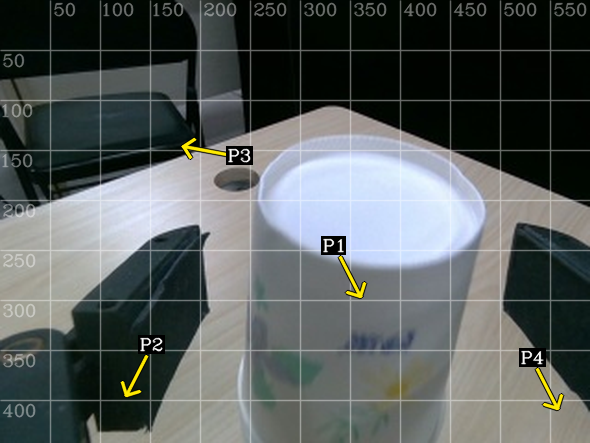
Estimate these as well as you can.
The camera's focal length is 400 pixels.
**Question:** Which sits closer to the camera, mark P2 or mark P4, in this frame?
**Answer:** mark P2

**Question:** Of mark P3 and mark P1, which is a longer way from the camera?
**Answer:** mark P3

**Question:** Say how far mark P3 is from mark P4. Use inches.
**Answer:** 38.6

